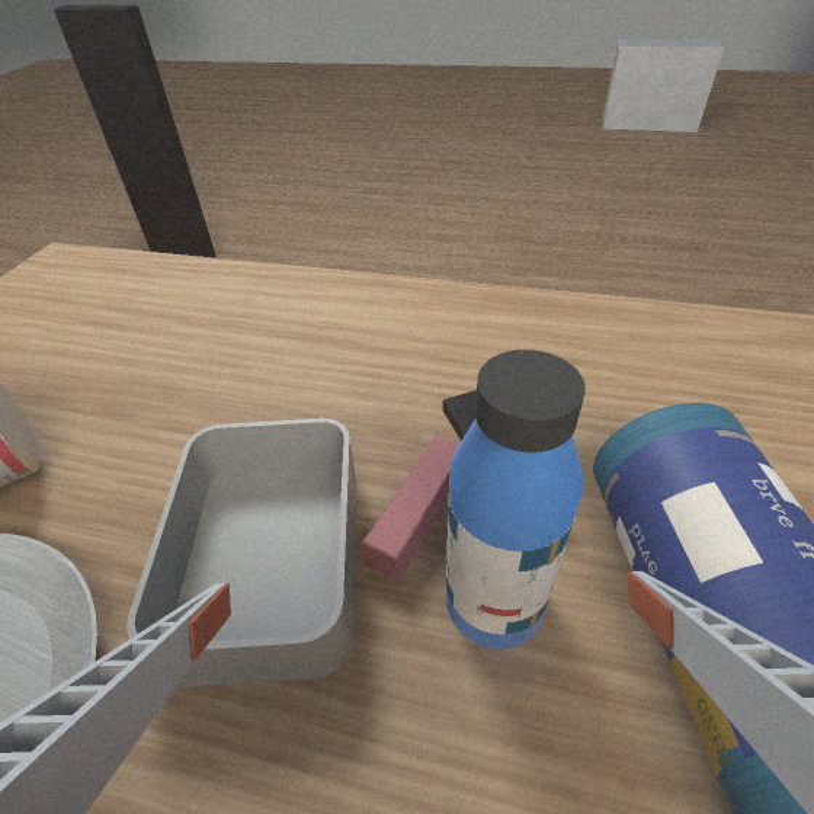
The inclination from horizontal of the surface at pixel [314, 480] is 0 degrees.
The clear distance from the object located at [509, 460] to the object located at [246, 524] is 0.042 m.
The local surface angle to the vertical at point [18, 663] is 90 degrees.
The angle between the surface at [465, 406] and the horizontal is 0 degrees.
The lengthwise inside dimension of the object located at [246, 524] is 0.111 m.
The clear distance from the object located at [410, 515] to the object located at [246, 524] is 0.005 m.
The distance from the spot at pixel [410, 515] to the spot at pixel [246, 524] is 0.087 m.
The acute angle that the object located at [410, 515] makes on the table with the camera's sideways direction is 61 degrees.
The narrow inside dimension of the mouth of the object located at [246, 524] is 0.077 m.
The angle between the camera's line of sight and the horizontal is 44 degrees.
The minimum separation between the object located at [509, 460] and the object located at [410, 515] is 0.020 m.
